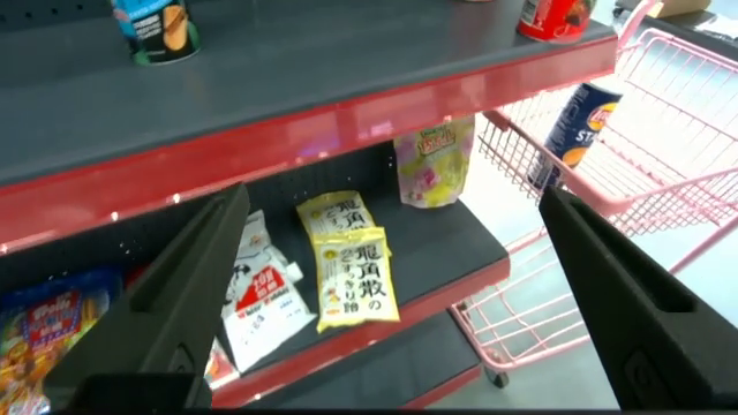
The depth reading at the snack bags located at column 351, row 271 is 25.6 in.
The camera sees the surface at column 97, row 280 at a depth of 24.8 in.
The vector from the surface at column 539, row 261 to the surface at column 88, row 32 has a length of 52.8 in.
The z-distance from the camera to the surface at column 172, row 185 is 10.9 in.
